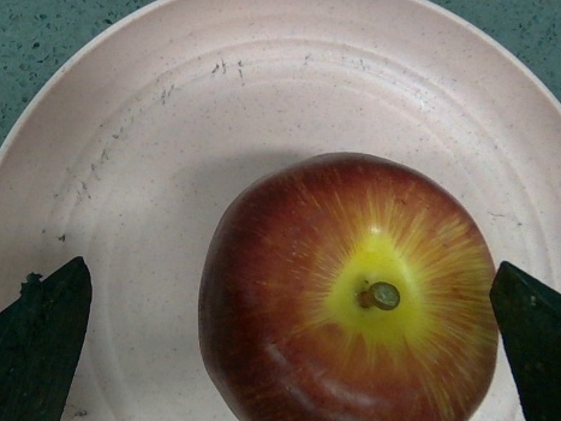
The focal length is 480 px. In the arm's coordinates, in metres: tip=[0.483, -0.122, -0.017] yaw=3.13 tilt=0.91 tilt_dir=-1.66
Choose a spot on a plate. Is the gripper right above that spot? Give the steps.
Plate: at (240, 77)
Where the gripper would land: (287, 280)
Error right in the image ≈ -0.005 m
Error up in the image ≈ 0.089 m
Image right, in the arm's axes = (cos(yaw), sin(yaw)) = (cos(3.13), sin(3.13)) = (-1.000, 0.012)
Image up, in the arm's axes = (-sin(yaw), cos(yaw)) = (-0.012, -1.000)
Move = error right × image right + error up × image up = -0.005 × (-1.000, 0.012) + 0.089 × (-0.012, -1.000) = (0.004, -0.089) m
Target = tip + move = (0.483, -0.122) + (0.004, -0.089) = (0.487, -0.211) m
Length of the move = √(0.004² + (-0.089)²) = 0.089 m
Lined up (within 0.02 m)? 0.089 ≥ 0.02, so no
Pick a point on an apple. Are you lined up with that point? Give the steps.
Apple: at (351, 333)
Where the gripper would land: (287, 280)
Error right in the image ≈ 0.014 m
Error up in the image ≈ -0.011 m
Image right, in the arm's axes = (cos(yaw), sin(yaw)) = (cos(3.13), sin(3.13)) = (-1.000, 0.012)
Image up, in the arm's axes = (-sin(yaw), cos(yaw)) = (-0.012, -1.000)
Move = error right × image right + error up × image up = 0.014 × (-1.000, 0.012) + (-0.011) × (-0.012, -1.000) = (-0.014, 0.011) m
Target = tip + move = (0.483, -0.122) + (-0.014, 0.011) = (0.469, -0.111) m
Length of the move = √((-0.014)² + 0.011²) = 0.018 m
Lined up (within 0.02 m)? 0.018 < 0.02, so yes
